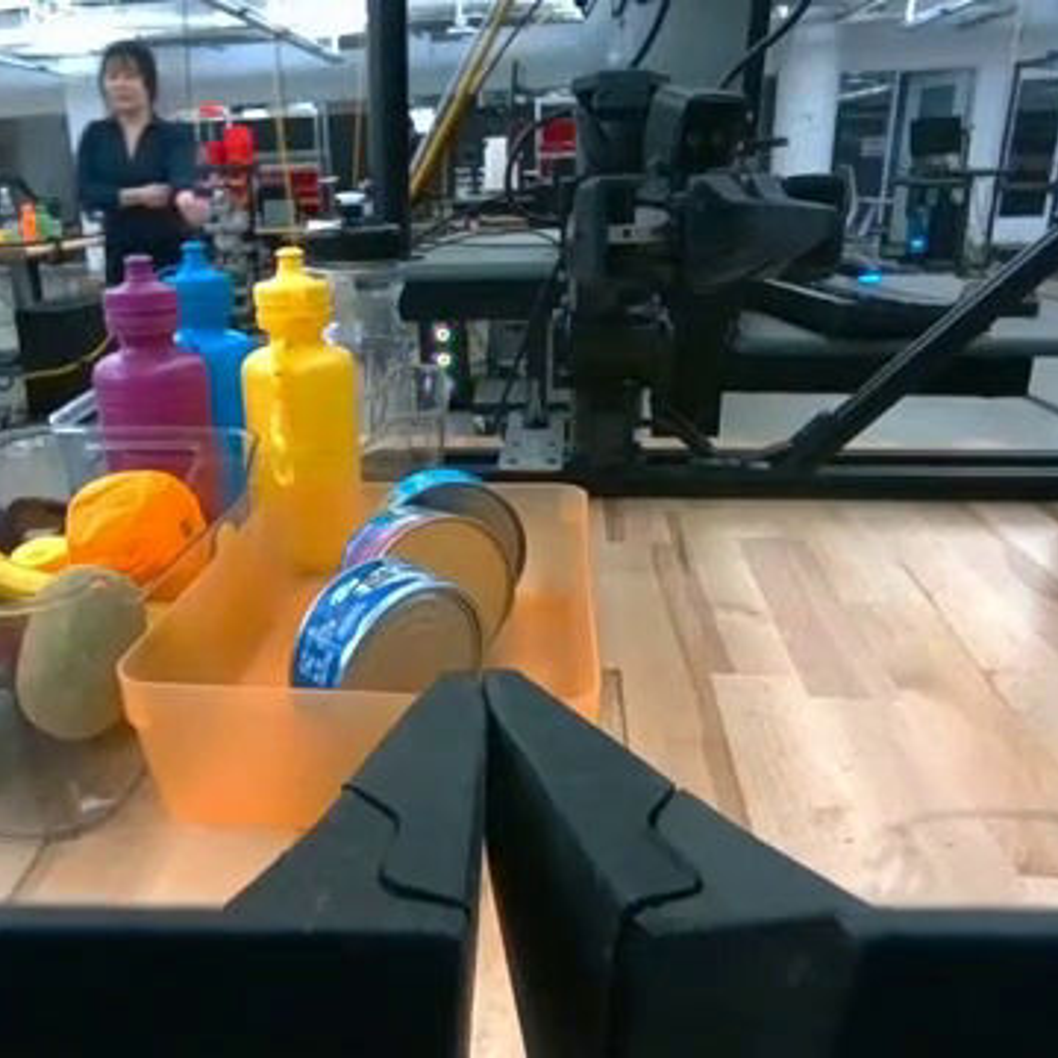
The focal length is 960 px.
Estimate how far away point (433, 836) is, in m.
0.07
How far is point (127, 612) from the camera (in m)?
0.40
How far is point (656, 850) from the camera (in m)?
0.07
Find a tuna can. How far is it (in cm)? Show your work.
Location: (442, 489)
Endpoints: (408, 478), (525, 545)
Size in pixels = √((525 - 408)² + (545 - 478)²) = 135 px
Physical size ≈ 7.4 cm
Depth = focal length × physical size / size in pixels = 960 × 7.4 / 135 = 52.6 cm
